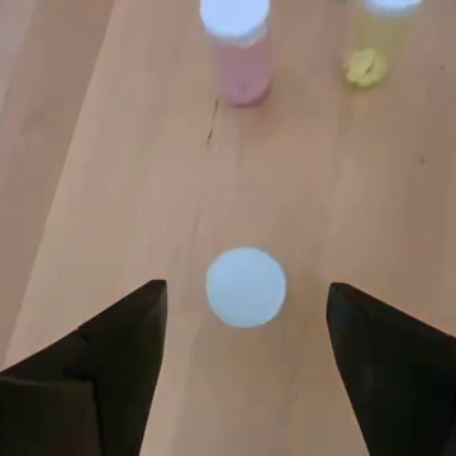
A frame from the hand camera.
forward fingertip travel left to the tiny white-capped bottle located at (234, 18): 76 mm
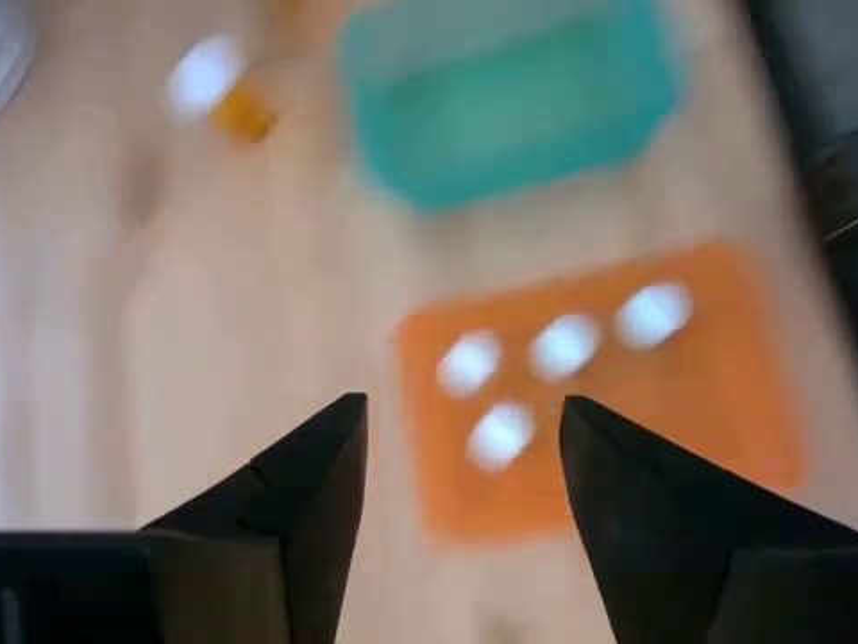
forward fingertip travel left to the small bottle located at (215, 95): 334 mm
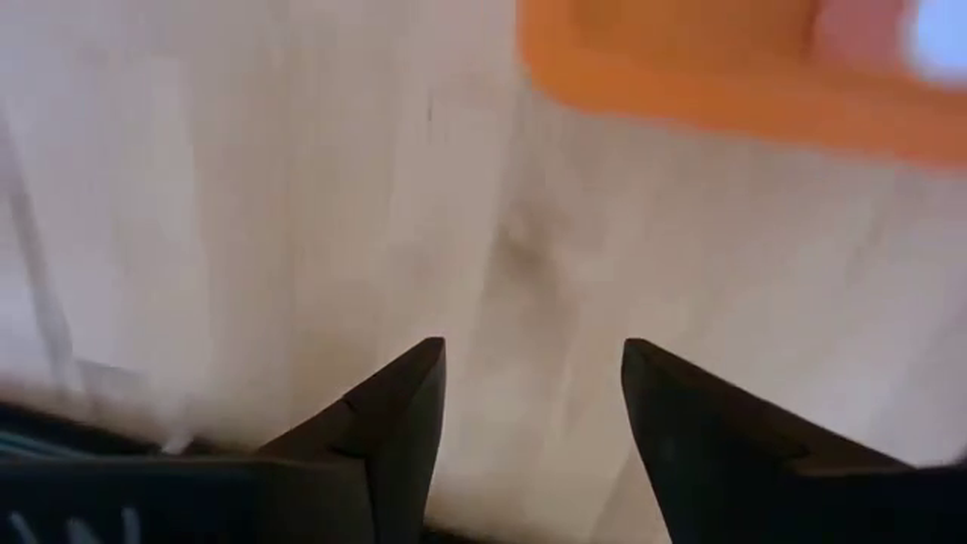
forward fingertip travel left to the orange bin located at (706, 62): 92 mm
